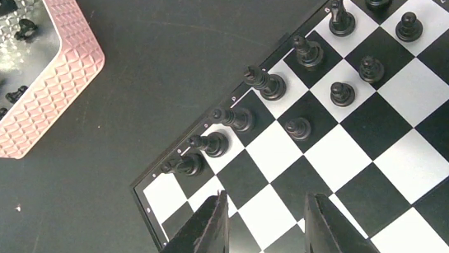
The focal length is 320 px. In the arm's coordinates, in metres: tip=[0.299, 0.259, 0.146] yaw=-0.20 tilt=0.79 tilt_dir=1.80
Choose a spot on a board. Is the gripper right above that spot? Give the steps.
Board: pixel (418, 161)
Going straight down, the gripper lands at: (341, 195)
Offset right in the image: about 0.046 m
Offset up in the image: about 0.020 m
Image right, in the arm's axes = (cos(yaw), sin(yaw)) = (cos(-0.20), sin(-0.20)) = (0.980, -0.199)
Image up, in the arm's axes = (-sin(yaw), cos(yaw)) = (0.199, 0.980)
Move = offset right * image right + offset up * image up = 0.046 * (0.980, -0.199) + 0.020 * (0.199, 0.980) = (0.049, 0.010) m
Goal = tip + move = (0.299, 0.259) + (0.049, 0.010) = (0.348, 0.269) m
Length of the move = sqrt(0.049^2 + 0.010^2) = 0.050 m
Lined up (within 0.02 m)? 0.050 >= 0.02, so no
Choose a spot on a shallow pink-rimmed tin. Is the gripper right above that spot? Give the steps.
Shallow pink-rimmed tin: pixel (58, 69)
Going straight down, the gripper lands at: (341, 195)
Offset right in the image: about -0.260 m
Offset up in the image: about 0.115 m
Image right, in the arm's axes = (cos(yaw), sin(yaw)) = (cos(-0.20), sin(-0.20)) = (0.980, -0.199)
Image up, in the arm's axes = (-sin(yaw), cos(yaw)) = (0.199, 0.980)
Move = offset right * image right + offset up * image up = -0.260 * (0.980, -0.199) + 0.115 * (0.199, 0.980) = (-0.232, 0.164) m
Goal = tip + move = (0.299, 0.259) + (-0.232, 0.164) = (0.067, 0.423) m
Length of the move = sqrt((-0.232)^2 + 0.164^2) = 0.284 m
Lined up (within 0.02 m)? 0.284 >= 0.02, so no
